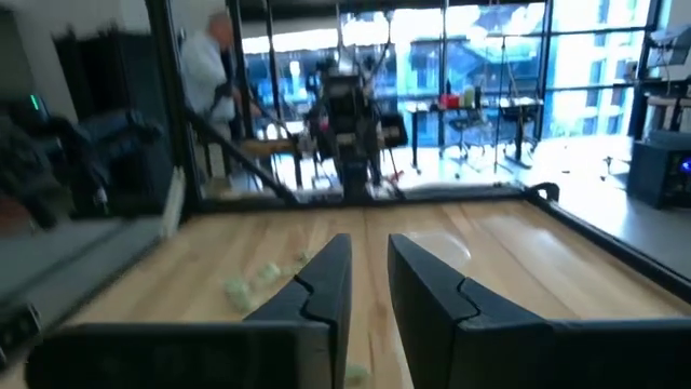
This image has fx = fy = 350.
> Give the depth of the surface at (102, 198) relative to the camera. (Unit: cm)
Roughly 80.0 cm.
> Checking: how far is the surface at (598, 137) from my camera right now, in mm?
Roughly 3986 mm.
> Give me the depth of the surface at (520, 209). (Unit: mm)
Roughly 702 mm.
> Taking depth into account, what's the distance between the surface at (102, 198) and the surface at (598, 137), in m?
Roughly 4.759 m.
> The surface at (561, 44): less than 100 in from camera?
No.
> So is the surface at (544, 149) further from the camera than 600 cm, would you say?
No.
